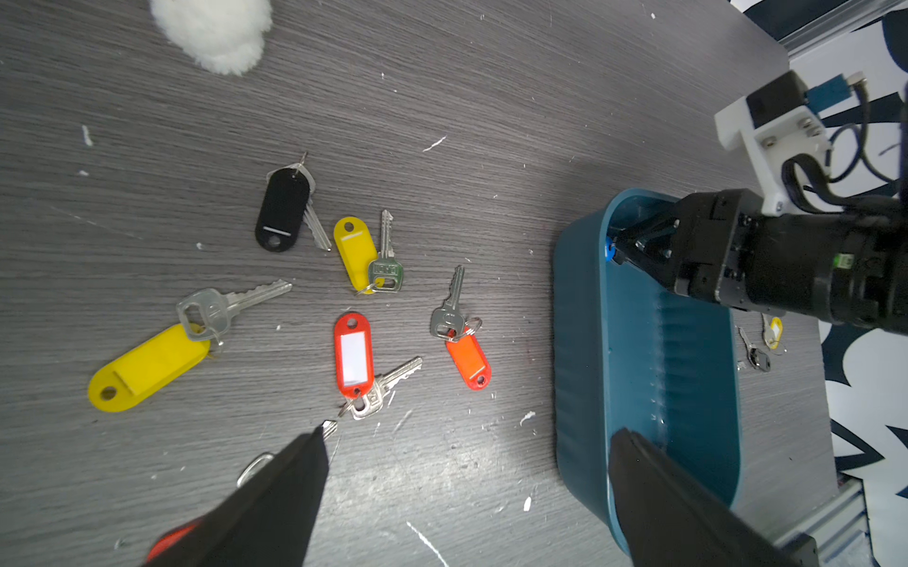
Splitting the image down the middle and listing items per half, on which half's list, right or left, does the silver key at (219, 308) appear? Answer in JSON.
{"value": "left"}
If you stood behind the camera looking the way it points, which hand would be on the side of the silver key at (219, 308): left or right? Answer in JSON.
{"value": "left"}
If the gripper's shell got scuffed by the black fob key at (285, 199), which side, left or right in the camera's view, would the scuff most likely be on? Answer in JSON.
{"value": "left"}
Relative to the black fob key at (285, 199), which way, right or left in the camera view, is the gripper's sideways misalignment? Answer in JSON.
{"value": "right"}
